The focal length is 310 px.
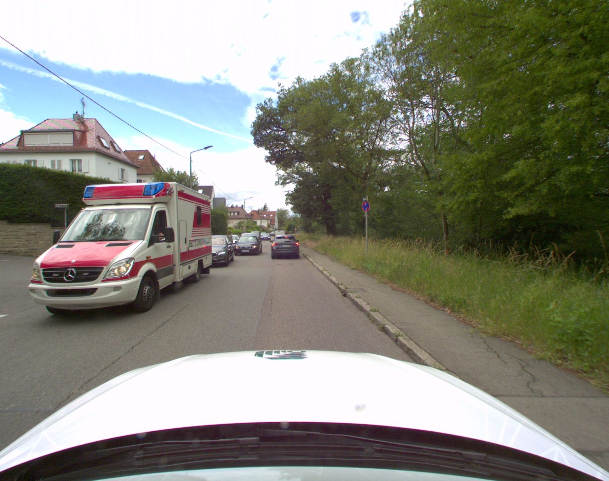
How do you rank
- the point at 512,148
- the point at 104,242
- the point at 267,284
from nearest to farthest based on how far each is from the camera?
the point at 104,242 → the point at 267,284 → the point at 512,148

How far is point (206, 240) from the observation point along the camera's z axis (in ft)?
34.7

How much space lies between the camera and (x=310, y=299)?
7.28 m

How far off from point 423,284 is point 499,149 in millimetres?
6665

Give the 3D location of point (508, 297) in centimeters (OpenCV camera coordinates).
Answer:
(292, 81, 487)

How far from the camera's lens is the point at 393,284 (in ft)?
29.3

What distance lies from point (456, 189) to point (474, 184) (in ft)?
4.01

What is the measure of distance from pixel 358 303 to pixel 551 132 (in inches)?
205

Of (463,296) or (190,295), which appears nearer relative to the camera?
(463,296)

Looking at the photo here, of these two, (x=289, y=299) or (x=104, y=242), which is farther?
(x=289, y=299)

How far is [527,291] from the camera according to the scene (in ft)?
16.2

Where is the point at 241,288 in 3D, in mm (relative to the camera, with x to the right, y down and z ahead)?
(-1809, 1329, 8823)

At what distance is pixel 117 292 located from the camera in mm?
5267

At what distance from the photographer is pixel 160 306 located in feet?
21.1

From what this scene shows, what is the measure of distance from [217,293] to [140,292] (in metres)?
2.42

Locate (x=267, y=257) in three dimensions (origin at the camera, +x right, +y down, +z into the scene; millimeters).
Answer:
(-2467, 1091, 20386)

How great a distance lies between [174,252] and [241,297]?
2033 millimetres

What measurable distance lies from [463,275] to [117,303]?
6.79m

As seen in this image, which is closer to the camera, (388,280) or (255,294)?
(255,294)

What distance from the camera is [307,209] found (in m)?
34.4

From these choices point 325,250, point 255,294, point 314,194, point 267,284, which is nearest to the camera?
point 255,294

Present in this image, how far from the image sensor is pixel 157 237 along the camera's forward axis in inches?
252

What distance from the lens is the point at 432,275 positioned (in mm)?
7299
